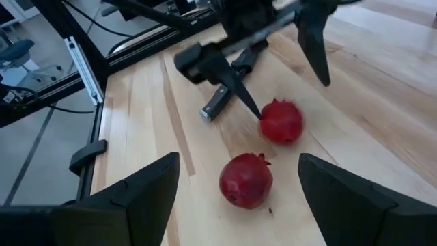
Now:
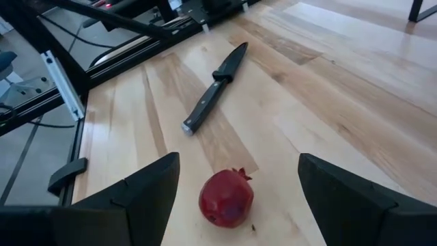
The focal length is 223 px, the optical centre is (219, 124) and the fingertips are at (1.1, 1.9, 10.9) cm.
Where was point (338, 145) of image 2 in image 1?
[357, 136]
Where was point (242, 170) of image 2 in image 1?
[261, 155]
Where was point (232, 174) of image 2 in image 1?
[252, 158]
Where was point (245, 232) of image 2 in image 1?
[262, 214]
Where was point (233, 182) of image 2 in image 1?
[253, 166]
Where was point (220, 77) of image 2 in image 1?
[238, 67]
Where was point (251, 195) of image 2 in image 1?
[270, 179]
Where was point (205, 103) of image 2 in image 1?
[223, 92]
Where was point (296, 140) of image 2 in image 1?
[315, 130]
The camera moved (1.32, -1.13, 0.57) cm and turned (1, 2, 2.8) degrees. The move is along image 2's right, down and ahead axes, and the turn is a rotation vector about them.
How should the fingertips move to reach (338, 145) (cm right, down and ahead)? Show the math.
Match in image 1: (357, 136)
Lens distortion: small
Corrected for the turn = (357, 136) rotated by (-1, -2, -2.8) degrees = (347, 133)
Parallax in y = 133 - 145 = -12 px
Pixels from centre = 133 - 124 = 9 px
Depth = (focal length · move down - pixels from centre · move ahead) / parallax = (223 · (-1.13) - 9 · 0.57) / (-12) = (-251.99 - 5.13) / (-12) = -257.12 / (-12) = 21.4 cm
Right of the camera = (x - centre x) · depth / focal length = (338 - 219) · 21.4 / 223 = 11.4 cm
Down from the camera = (y - centre y) · depth / focal length = (145 - 124) · 21.4 / 223 = 2.0 cm
From the fingertips = (right, down, depth) - fingertips = (11.4, 2.0, 21.4) - (1.1, 1.9, 10.9) = (10.3, 0.1, 10.5) cm
If I closed now, would that point be between the fingertips? no
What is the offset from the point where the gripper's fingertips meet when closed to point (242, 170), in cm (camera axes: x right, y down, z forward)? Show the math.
Match in image 1: (261, 155)
Lens distortion: small
Corrected for the turn = (261, 155) rotated by (-1, -2, -2.8) degrees = (255, 157)
Parallax in x = 255 - 242 = 13 px
Pixels from centre = 255 - 219 = 36 px
Depth = (focal length · move right - pixels from centre · move ahead) / parallax = (223 · 1.32 - 36 · 0.57) / 13 = (294.36 - 20.52) / 13 = 273.84 / 13 = 21.1 cm
Right of the camera = (x - centre x) · depth / focal length = (242 - 219) · 21.1 / 223 = 2.2 cm
Down from the camera = (y - centre y) · depth / focal length = (170 - 124) · 21.1 / 223 = 4.4 cm
From the fingertips = (right, down, depth) - fingertips = (2.2, 4.4, 21.1) - (1.1, 1.9, 10.9) = (1.1, 2.5, 10.2) cm
If I closed now, would that point be between the fingertips? no
